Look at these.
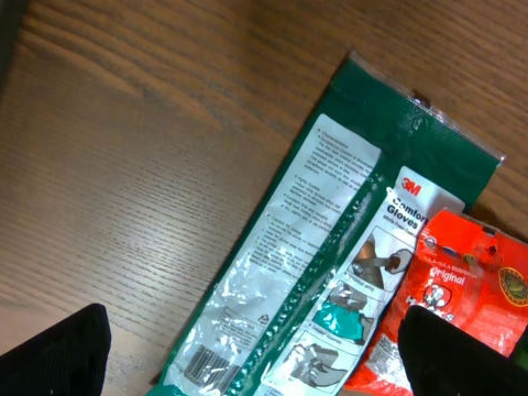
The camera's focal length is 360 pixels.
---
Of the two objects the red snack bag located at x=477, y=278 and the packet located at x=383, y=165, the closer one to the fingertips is the packet.
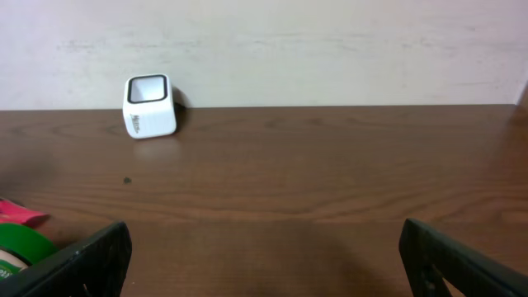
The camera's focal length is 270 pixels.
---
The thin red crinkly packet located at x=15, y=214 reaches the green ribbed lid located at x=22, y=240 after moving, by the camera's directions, 0.085 metres to the right, 0.002 metres down and 0.085 metres back.
